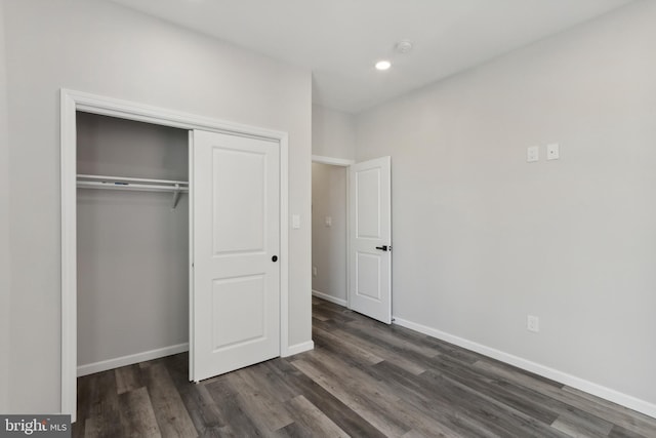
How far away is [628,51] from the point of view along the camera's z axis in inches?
84.8

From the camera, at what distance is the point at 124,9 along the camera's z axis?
2170mm

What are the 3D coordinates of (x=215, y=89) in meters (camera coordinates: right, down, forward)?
(-0.93, -1.07, 2.54)

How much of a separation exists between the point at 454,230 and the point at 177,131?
294 centimetres

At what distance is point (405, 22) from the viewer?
2350 mm

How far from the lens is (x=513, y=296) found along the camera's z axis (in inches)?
109

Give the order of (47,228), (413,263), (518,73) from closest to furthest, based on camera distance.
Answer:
1. (47,228)
2. (518,73)
3. (413,263)

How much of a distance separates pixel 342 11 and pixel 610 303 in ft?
9.39

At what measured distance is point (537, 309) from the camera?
102 inches

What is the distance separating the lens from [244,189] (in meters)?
2.69

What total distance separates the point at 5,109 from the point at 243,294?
1.94m

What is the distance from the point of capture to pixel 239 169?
266cm

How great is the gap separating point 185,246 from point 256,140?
1268 mm

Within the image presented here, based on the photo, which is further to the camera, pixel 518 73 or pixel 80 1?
pixel 518 73

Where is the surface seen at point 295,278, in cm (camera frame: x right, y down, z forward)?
(-31, 58, 299)

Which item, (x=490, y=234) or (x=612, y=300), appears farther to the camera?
(x=490, y=234)

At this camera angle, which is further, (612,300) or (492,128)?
(492,128)

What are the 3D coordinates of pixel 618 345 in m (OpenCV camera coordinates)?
(2.07, 0.90, 2.19)

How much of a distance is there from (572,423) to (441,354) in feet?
3.63

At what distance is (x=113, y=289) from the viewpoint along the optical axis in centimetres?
267

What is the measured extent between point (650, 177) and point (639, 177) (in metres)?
0.05

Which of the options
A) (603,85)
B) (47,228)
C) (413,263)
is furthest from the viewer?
(413,263)

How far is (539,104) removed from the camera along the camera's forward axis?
258 cm
